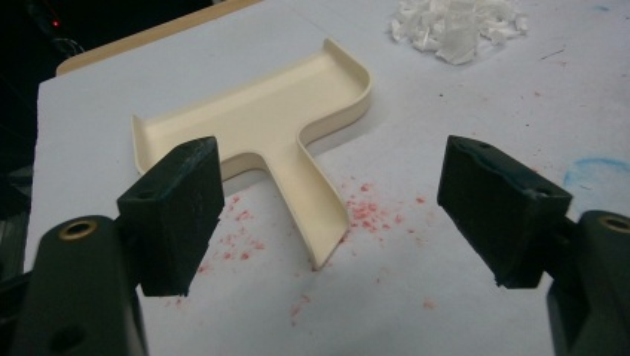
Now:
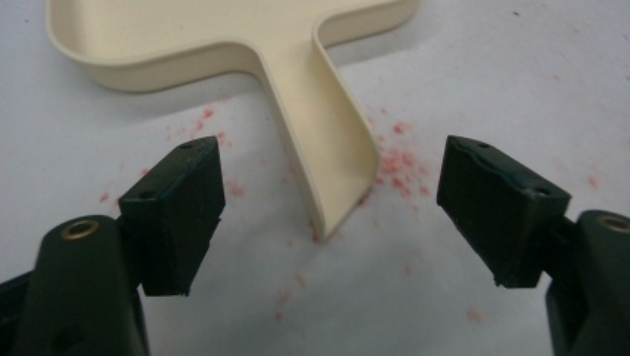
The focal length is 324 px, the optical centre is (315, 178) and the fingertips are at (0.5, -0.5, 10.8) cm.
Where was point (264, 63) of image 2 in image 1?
[267, 161]
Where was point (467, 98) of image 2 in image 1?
[411, 159]
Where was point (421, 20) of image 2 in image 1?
[373, 112]
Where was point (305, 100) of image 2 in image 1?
[298, 180]
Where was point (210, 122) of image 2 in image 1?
[237, 205]
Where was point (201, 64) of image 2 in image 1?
[228, 168]
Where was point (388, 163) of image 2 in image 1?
[359, 212]
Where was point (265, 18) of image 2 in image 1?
[266, 132]
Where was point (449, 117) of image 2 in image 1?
[400, 174]
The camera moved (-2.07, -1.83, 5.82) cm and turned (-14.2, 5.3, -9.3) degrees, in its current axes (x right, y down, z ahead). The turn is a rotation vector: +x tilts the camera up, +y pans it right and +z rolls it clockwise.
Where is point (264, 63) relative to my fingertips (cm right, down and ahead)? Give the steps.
In image 1: (267, 161)
Lens distortion: small
With the camera's turn undone = (267, 161) rotated by (14.2, -5.3, 9.3) degrees = (243, 66)
Disparity in x = 243 − 264 = -21 px
Pixels from centre = 243 − 315 = -72 px
Depth = (focal length × move right − pixels from centre × move ahead) / disparity = (324 × (-2.07) − (-72) × 5.82) / (-21) = (-670.68 − (-419.04)) / (-21) = -251.64 / (-21) = 12.0 cm
Right of the camera = (x − centre x) × depth / focal length = (264 − 315) × 12.0 / 324 = -1.9 cm
Down from the camera = (y − centre y) × depth / focal length = (63 − 178) × 12.0 / 324 = -4.3 cm
From the fingertips = (right, down, depth) − fingertips = (-1.9, -4.3, 12.0) − (0.5, -0.5, 10.8) = (-2.4, -3.8, 1.2) cm
Between the fingers? no
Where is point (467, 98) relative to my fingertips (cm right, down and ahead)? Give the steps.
In image 1: (411, 159)
Lens distortion: small
With the camera's turn undone = (411, 159) rotated by (14.2, -5.3, 9.3) degrees = (391, 91)
Disparity in x = 391 − 467 = -76 px
Pixels from centre = 391 − 315 = 76 px
Depth = (focal length × move right − pixels from centre × move ahead) / disparity = (324 × (-2.07) − 76 × 5.82) / (-76) = (-670.68 − 442.32) / (-76) = -1113 / (-76) = 14.6 cm
Right of the camera = (x − centre x) × depth / focal length = (467 − 315) × 14.6 / 324 = 6.8 cm
Down from the camera = (y − centre y) × depth / focal length = (98 − 178) × 14.6 / 324 = -3.6 cm
From the fingertips = (right, down, depth) − fingertips = (6.8, -3.6, 14.6) − (0.5, -0.5, 10.8) = (6.3, -3.1, 3.8) cm
Between the fingers? no
